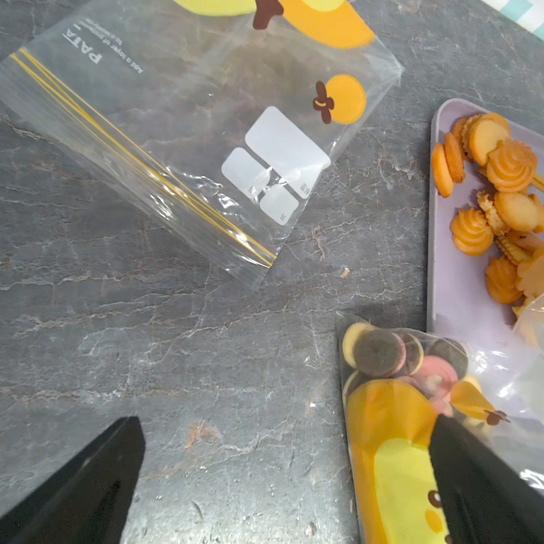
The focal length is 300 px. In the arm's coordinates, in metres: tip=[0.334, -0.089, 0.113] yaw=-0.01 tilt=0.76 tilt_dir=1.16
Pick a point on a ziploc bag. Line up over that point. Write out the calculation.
Ziploc bag: pixel (205, 100)
Spot straight below the gripper: (227, 386)
Offset right in the image ≈ -0.025 m
Offset up in the image ≈ 0.152 m
Image right, in the arm's axes = (cos(yaw), sin(yaw)) = (cos(-0.01), sin(-0.01)) = (1.000, -0.010)
Image up, in the arm's axes = (-sin(yaw), cos(yaw)) = (0.010, 1.000)
Move = offset right × image right + offset up × image up = -0.025 × (1.000, -0.010) + 0.152 × (0.010, 1.000) = (-0.023, 0.152) m
Target = tip + move = (0.334, -0.089) + (-0.023, 0.152) = (0.311, 0.063) m
Length of the move = √((-0.023)² + 0.152²) = 0.154 m
Lined up before the move (within 0.02 m)? 0.154 ≥ 0.02, so no
